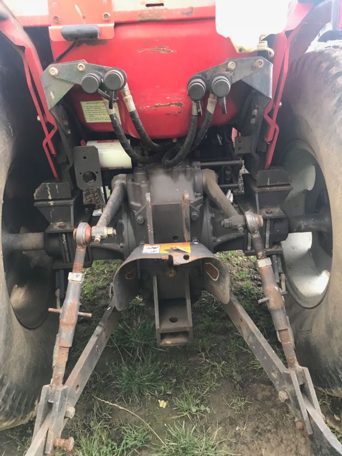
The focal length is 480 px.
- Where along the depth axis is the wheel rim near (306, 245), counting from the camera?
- Somewhere near 1.68 m.
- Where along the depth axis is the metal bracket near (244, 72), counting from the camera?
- Somewhere near 1.10 m.
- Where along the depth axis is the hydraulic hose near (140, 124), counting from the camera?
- Somewhere near 1.16 m.
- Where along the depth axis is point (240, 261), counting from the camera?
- Somewhere near 2.03 m.
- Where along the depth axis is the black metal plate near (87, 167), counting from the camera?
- Somewhere near 1.31 m.
